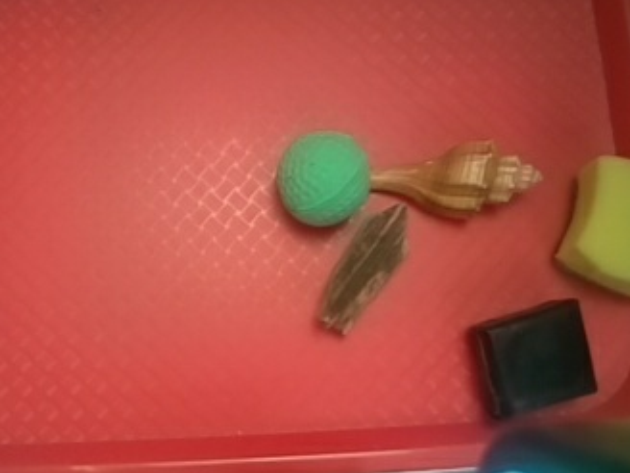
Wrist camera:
Range to the spot at [577, 345] in centimetres?
Answer:
~28.5 centimetres
What's the z-distance of the spot at [168, 268] from the camera in centimetres?
Answer:
~29.0 centimetres
Say the depth of the spot at [579, 262]. [centimetres]
Answer:
~29.9 centimetres
What is the direct line distance between the spot at [556, 224] and the spot at [415, 360] in centimetres?
Answer:
~9.6 centimetres
Estimate depth: the spot at [556, 224]. [centimetres]
Answer:
~31.8 centimetres
The spot at [415, 360] is how far from the camera in centimetres?
Answer:
~29.7 centimetres
How far back from the lens is the spot at [50, 212] in centimetres?
Answer:
~28.7 centimetres
